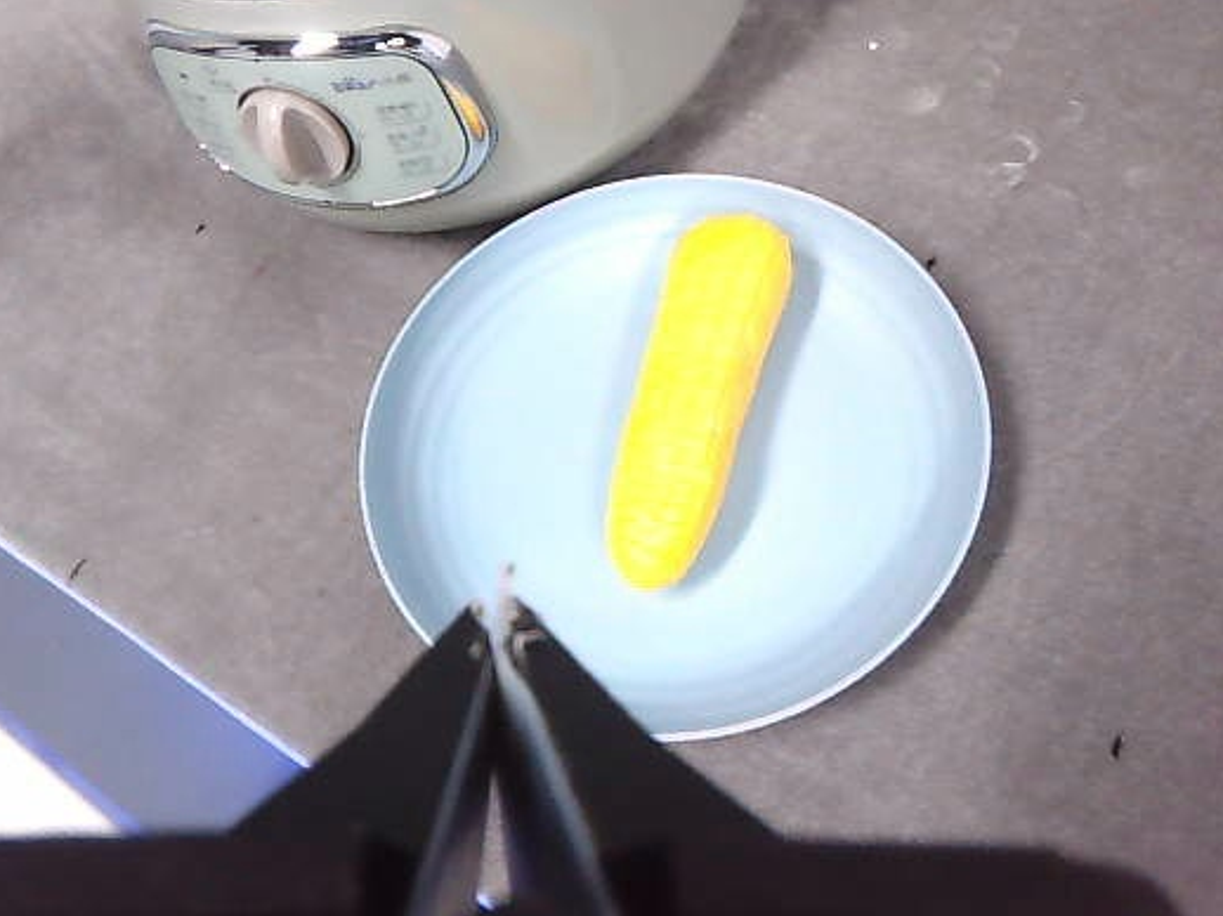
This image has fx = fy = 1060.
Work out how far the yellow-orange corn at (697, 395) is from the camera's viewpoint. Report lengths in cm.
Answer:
It's roughly 32.5 cm from the lens.
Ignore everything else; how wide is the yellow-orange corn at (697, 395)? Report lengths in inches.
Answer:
Somewhere near 1.4 in.
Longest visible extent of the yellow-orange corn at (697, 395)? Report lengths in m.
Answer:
About 0.128 m, I think.
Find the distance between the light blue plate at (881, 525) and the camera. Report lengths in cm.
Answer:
It's 32.7 cm away.
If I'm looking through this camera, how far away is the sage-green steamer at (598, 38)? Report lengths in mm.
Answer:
That's 349 mm.
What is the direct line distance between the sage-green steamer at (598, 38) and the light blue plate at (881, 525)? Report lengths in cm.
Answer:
That's roughly 18.0 cm.
